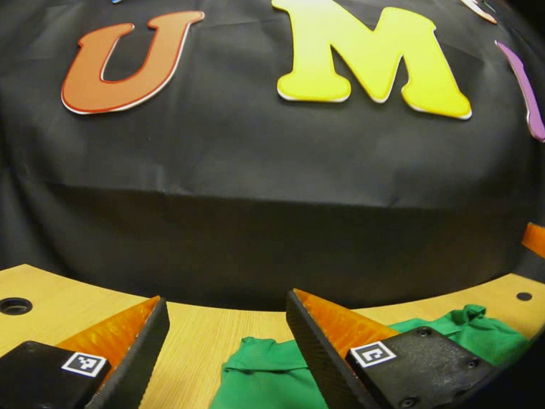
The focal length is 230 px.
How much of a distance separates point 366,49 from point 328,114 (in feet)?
0.618

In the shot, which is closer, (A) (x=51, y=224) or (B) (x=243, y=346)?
(B) (x=243, y=346)

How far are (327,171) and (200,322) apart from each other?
11.19 inches

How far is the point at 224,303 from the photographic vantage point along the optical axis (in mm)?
318

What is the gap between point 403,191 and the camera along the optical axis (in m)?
0.312

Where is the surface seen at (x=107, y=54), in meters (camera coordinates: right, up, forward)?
(-0.314, 0.354, 0.278)

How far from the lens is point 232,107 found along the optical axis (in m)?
0.293

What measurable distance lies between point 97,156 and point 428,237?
1.843ft

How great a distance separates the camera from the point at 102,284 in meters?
0.294

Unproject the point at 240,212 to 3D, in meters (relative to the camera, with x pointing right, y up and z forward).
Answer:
(-0.042, -0.012, 0.299)

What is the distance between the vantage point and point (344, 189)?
11.97 inches

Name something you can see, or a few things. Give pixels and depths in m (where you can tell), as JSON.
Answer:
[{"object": "black cloth wall", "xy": [238, 179], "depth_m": 0.292}, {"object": "green shirt", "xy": [267, 402]}]

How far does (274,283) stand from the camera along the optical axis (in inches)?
12.76

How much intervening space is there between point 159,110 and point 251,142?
0.488 ft

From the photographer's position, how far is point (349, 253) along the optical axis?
0.326 meters

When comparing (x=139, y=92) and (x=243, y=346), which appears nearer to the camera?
(x=243, y=346)

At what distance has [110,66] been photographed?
0.278 m
